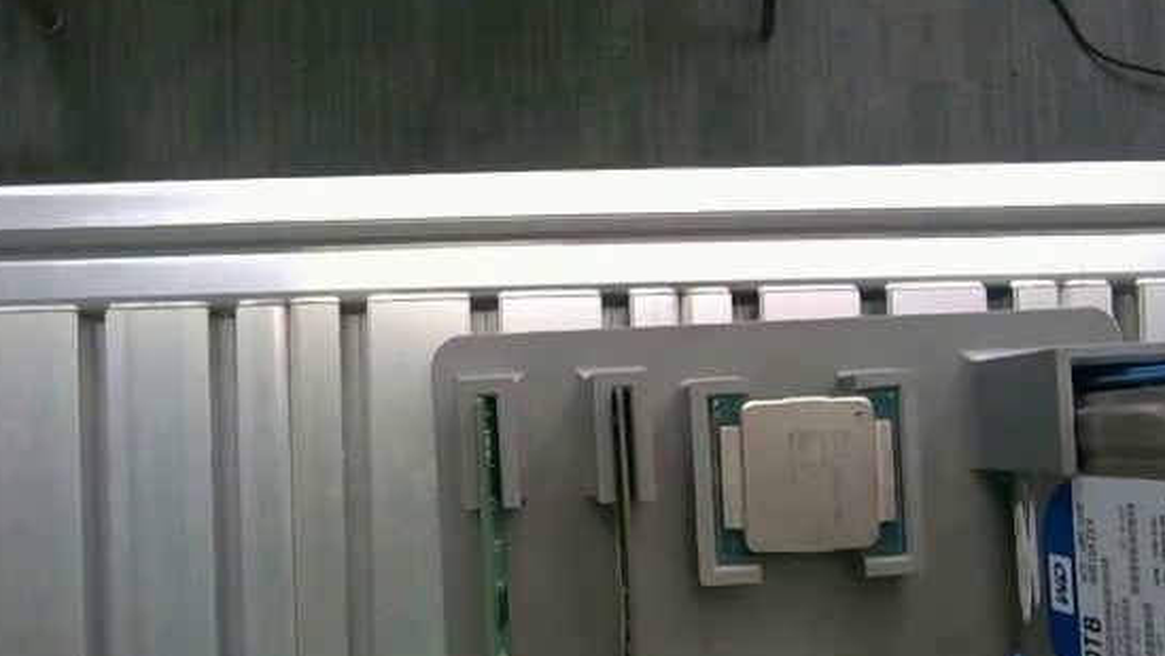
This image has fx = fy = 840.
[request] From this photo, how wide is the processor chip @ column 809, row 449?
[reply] about 0.038 metres
